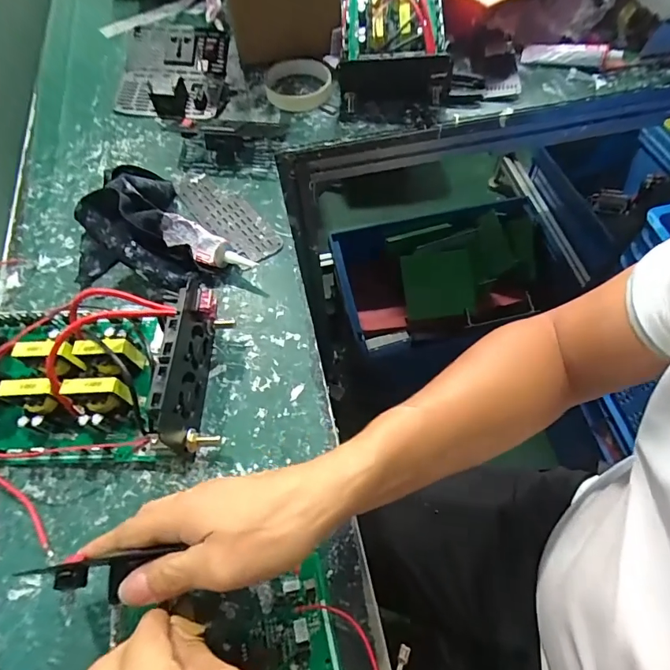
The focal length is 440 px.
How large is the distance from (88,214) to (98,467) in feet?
0.713

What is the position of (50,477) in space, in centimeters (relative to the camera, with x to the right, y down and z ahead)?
(-21.9, 10.9, 34.5)

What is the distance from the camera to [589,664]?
307 millimetres

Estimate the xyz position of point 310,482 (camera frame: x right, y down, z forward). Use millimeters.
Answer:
(-13, 82, 244)

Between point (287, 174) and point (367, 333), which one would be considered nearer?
point (287, 174)

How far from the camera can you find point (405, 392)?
119.7 cm

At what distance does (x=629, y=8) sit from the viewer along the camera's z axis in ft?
1.830

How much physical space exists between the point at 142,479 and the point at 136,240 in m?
0.206

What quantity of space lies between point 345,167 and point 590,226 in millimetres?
1021

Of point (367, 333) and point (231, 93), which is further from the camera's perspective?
point (367, 333)

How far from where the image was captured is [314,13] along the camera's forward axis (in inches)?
22.14

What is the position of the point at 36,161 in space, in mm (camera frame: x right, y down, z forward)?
(-343, -199, 514)

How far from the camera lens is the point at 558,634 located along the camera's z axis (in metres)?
0.348

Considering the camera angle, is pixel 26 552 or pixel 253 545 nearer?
pixel 253 545

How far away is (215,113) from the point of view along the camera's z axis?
56.0 cm

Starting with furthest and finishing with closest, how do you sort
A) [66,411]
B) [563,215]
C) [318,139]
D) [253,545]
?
1. [563,215]
2. [318,139]
3. [66,411]
4. [253,545]

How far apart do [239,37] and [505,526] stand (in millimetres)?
732

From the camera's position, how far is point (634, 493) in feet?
0.941

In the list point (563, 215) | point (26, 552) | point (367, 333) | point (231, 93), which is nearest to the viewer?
point (26, 552)

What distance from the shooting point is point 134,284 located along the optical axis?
0.431m

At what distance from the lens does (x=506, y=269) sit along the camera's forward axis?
41.11 inches

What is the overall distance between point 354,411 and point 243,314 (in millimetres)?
750

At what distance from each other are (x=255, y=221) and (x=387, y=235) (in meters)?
0.660
